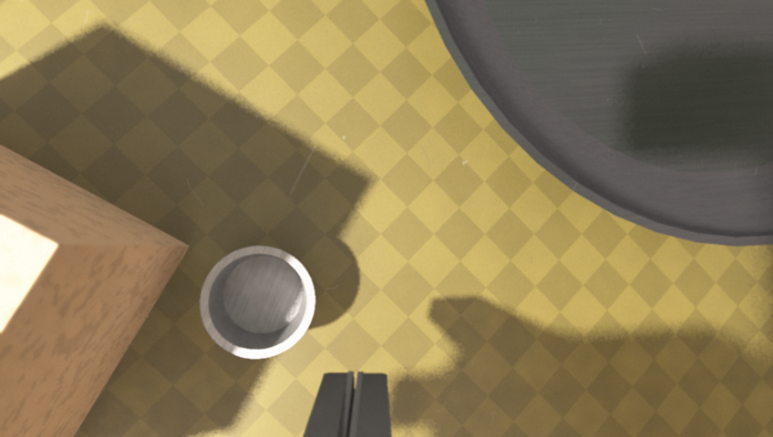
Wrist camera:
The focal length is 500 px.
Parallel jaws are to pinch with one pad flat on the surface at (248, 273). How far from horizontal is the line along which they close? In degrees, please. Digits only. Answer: 90
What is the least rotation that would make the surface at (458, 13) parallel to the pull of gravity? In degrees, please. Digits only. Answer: 60
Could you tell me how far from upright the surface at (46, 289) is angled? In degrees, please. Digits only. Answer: 0
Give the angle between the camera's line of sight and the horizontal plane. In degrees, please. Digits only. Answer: 79
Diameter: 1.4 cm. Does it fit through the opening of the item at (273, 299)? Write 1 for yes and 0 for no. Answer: 1
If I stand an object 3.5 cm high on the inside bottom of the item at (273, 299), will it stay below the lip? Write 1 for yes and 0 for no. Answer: 0
